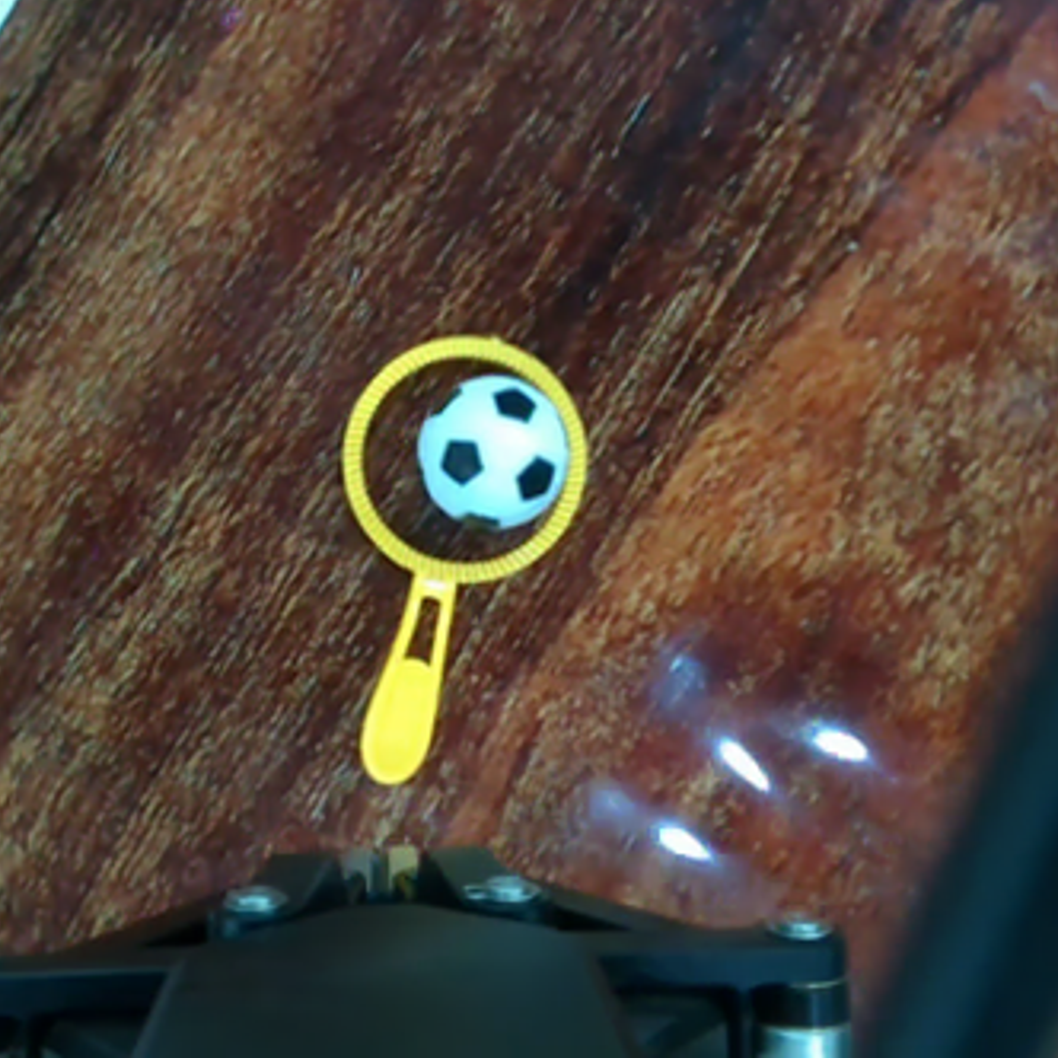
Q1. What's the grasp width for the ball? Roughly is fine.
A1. 3 cm

